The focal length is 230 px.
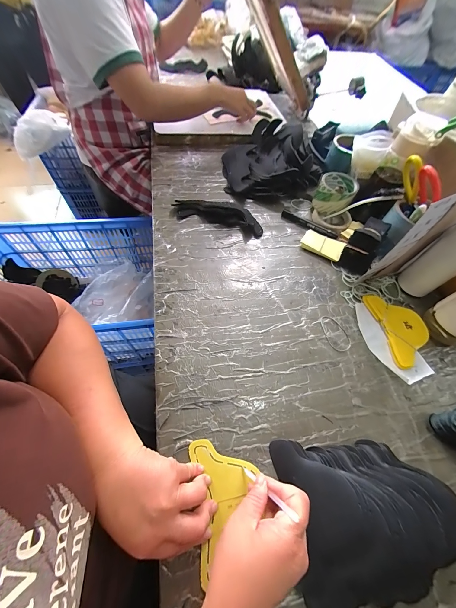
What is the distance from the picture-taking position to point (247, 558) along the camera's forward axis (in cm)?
19.9

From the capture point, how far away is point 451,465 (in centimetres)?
33.0

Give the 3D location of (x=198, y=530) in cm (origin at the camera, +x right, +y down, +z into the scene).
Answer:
(-3.0, 23.2, 23.7)

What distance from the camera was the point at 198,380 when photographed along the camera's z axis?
1.180ft

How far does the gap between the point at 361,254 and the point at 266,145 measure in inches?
17.44

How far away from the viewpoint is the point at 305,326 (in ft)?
1.408

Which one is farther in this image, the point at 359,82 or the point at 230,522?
the point at 359,82

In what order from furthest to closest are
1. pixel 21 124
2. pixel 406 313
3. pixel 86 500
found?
1. pixel 21 124
2. pixel 406 313
3. pixel 86 500

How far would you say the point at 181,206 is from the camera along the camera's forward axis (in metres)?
0.559

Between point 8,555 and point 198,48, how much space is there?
1.760 meters

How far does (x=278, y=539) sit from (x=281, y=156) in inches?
29.06

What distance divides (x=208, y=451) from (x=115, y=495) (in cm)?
11.8

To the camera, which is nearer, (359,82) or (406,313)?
(406,313)

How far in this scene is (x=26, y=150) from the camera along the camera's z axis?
102.5cm

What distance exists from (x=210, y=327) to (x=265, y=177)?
41.6cm

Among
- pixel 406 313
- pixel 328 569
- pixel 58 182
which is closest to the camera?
pixel 328 569

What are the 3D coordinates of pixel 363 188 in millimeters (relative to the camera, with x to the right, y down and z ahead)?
(313, -267, 537)

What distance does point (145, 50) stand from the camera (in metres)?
0.655

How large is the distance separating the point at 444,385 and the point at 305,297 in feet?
0.872

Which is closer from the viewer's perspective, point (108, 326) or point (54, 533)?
point (54, 533)

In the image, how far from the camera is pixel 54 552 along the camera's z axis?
17.6 cm

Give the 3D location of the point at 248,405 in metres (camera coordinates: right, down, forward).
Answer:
(0.030, 0.152, 0.350)

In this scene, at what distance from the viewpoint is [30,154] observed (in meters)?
1.043
